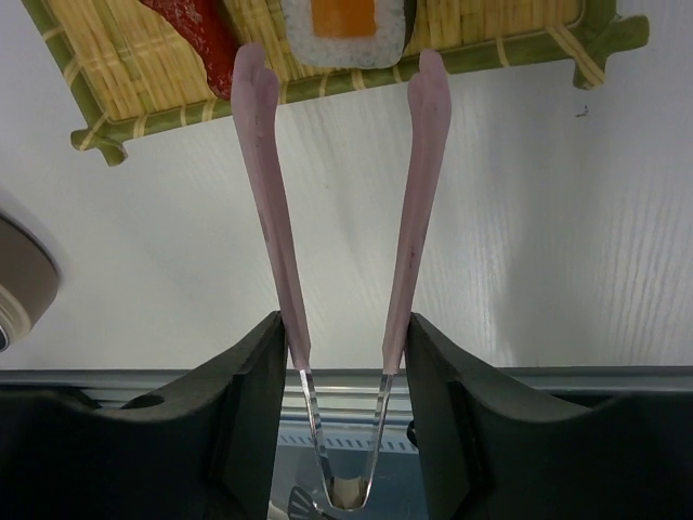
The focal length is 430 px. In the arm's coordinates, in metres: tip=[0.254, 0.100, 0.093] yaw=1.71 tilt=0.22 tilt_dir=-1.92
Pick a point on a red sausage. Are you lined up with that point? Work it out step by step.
Red sausage: pixel (196, 18)
Where the gripper would land: (381, 183)
Error right in the image ≈ -0.067 m
Error up in the image ≈ 0.078 m
Image right, in the arm's axes = (cos(yaw), sin(yaw)) = (cos(1.71), sin(1.71)) = (-0.139, 0.990)
Image up, in the arm's axes = (-sin(yaw), cos(yaw)) = (-0.990, -0.139)
Move = error right × image right + error up × image up = -0.067 × (-0.139, 0.990) + 0.078 × (-0.990, -0.139) = (-0.068, -0.077) m
Goal = tip + move = (0.254, 0.100) + (-0.068, -0.077) = (0.186, 0.023) m
Length of the move = √((-0.068)² + (-0.077)²) = 0.103 m
Lined up (within 0.02 m)? 0.103 ≥ 0.02, so no
